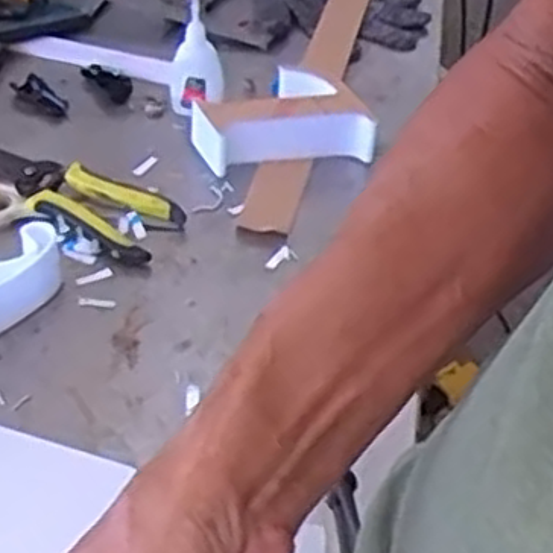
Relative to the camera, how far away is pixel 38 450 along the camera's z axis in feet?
1.78

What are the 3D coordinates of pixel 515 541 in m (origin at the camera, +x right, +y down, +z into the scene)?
(0.061, 0.068, 0.257)

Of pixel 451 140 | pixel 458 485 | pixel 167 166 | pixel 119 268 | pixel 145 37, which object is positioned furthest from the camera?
pixel 145 37

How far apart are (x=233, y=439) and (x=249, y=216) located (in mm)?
408

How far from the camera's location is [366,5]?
0.96 meters

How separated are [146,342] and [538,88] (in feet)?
1.02

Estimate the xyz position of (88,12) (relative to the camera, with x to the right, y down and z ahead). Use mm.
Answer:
(-188, -265, 941)

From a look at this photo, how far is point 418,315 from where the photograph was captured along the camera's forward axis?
35.9 centimetres

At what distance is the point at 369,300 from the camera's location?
0.35 m

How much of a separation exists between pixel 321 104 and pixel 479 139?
1.255 ft

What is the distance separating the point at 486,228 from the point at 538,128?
4.7cm

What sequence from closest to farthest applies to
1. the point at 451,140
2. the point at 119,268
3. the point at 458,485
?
the point at 458,485 < the point at 451,140 < the point at 119,268

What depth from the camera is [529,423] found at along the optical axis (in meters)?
0.27

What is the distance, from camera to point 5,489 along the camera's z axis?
519 millimetres

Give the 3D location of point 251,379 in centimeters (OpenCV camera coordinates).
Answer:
(-0.9, 3.4, 32.6)

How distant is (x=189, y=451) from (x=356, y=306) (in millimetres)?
84

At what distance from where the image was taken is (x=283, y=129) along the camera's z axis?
0.74 metres

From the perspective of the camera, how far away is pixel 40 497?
0.52 m

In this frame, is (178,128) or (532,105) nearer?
(532,105)

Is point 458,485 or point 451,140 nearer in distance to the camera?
point 458,485

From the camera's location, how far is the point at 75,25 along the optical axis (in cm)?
91.6

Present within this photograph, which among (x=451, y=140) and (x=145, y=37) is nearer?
(x=451, y=140)

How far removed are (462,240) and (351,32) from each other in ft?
1.95
